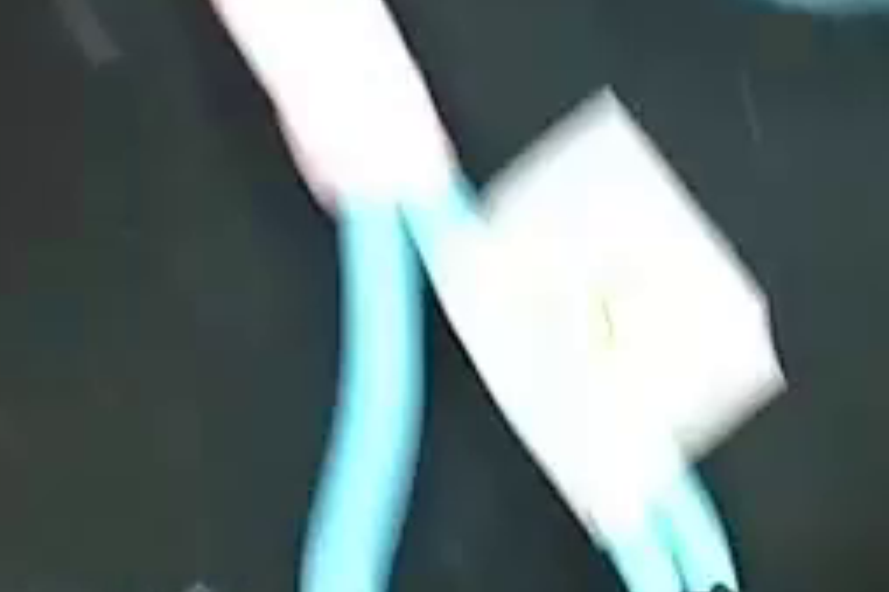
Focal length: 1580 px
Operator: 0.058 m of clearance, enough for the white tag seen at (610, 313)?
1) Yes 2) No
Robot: 1
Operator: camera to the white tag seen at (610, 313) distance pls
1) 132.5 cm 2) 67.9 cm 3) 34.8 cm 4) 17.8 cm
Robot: 4
